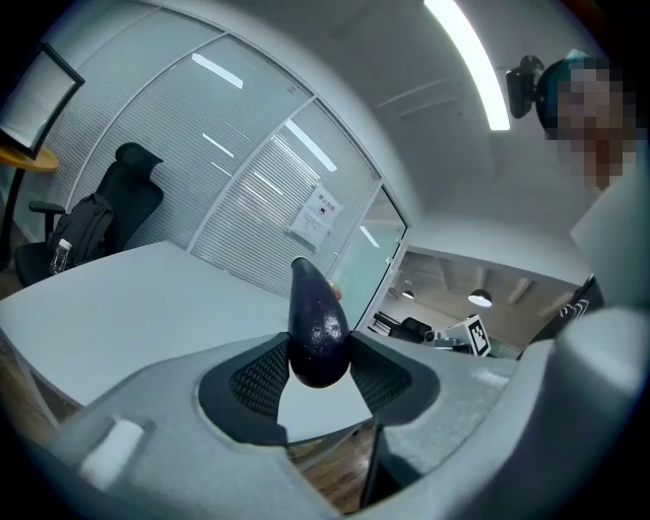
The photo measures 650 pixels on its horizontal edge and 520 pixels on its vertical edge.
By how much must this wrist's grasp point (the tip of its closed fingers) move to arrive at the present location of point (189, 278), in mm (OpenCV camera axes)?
(-624, 41, 459)

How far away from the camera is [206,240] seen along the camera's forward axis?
89.6cm

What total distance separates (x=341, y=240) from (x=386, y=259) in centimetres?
94.9

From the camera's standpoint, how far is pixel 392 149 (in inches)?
66.76

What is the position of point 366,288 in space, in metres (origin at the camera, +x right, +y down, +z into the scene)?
(0.566, 0.409, 1.973)

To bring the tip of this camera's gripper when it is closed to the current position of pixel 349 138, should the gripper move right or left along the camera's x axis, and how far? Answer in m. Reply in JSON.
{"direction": "right", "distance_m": 0.266}

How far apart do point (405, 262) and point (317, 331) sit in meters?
6.48

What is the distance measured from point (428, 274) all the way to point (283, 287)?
6.08 meters

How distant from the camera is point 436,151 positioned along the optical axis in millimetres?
2029

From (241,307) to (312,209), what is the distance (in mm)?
948

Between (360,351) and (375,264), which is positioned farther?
(375,264)

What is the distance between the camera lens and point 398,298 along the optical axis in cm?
574.1

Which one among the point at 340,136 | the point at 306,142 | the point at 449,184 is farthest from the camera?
the point at 449,184

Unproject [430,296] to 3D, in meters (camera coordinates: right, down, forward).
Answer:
(4.111, 1.463, 5.135)

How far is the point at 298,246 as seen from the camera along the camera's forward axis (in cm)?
128.5

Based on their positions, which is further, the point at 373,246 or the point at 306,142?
the point at 373,246

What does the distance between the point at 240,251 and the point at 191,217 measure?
1.350 ft

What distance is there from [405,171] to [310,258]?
191.7 cm

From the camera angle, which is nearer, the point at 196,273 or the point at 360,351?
the point at 360,351

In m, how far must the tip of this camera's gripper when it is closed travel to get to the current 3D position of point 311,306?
0.02

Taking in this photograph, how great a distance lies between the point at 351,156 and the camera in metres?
1.41

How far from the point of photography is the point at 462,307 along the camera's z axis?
163.48 inches

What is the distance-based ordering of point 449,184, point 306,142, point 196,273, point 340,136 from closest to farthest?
point 196,273
point 306,142
point 340,136
point 449,184

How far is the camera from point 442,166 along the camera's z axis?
2145mm

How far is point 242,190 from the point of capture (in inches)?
37.99

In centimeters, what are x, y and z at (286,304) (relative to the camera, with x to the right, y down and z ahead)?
(-27.8, 34.9, 111.9)

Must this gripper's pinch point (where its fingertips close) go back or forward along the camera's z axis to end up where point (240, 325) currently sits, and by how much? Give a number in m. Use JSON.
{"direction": "forward", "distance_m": 0.409}
